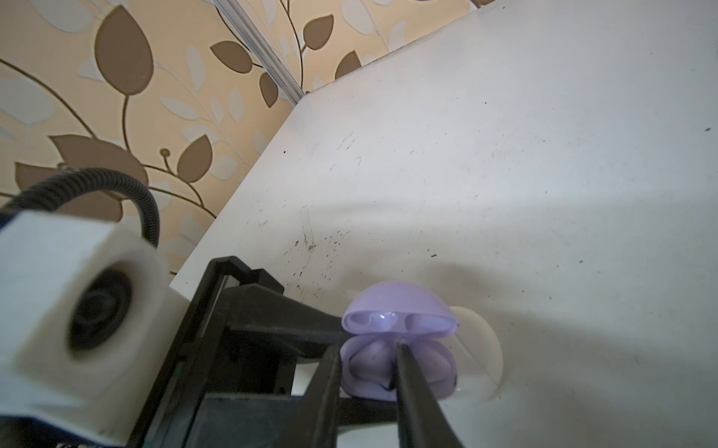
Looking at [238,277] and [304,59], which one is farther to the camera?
[304,59]

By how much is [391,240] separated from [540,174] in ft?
0.42

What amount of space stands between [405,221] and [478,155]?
0.09 meters

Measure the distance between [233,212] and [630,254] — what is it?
0.55 m

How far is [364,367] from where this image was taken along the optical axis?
0.342ft

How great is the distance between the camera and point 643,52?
0.21 meters

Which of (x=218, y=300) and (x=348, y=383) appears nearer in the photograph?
(x=348, y=383)

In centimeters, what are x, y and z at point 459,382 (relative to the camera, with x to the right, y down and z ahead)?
(5.7, 9.1, 15.0)

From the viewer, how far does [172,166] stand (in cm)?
53.9

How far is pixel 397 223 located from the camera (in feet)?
0.81

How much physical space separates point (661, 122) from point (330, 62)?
0.64 metres

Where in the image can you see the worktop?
[505,174]

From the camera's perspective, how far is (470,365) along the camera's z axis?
15.2 centimetres

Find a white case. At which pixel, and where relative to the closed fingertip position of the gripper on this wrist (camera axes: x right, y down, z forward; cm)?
(481,350), offset (7.1, 2.4, 5.8)

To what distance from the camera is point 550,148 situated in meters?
0.20

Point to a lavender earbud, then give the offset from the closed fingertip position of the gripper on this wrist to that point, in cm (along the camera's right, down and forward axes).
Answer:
[369,359], offset (0.2, 0.4, 0.9)

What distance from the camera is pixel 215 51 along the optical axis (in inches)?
23.81

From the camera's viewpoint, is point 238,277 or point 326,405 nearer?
point 326,405

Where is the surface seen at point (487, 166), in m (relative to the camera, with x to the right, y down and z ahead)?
(0.112, -0.045, 0.229)

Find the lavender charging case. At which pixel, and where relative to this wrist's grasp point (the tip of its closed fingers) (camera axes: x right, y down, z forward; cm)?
(430,368), offset (2.6, 0.6, 0.6)

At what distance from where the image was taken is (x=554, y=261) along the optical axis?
0.519ft
